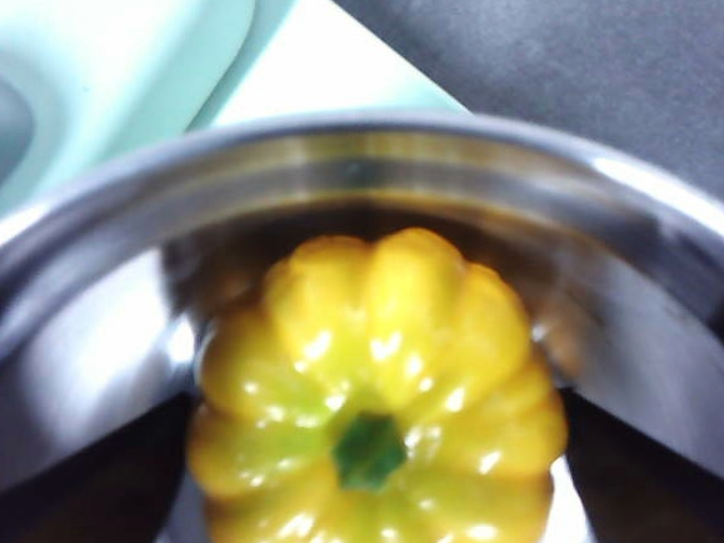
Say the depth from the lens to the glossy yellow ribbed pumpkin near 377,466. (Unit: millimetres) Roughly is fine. 88
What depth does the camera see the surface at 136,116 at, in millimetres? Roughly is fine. 118
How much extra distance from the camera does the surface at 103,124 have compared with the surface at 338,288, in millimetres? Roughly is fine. 21
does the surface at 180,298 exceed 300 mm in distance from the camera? no
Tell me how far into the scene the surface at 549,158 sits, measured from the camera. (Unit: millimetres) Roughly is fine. 123
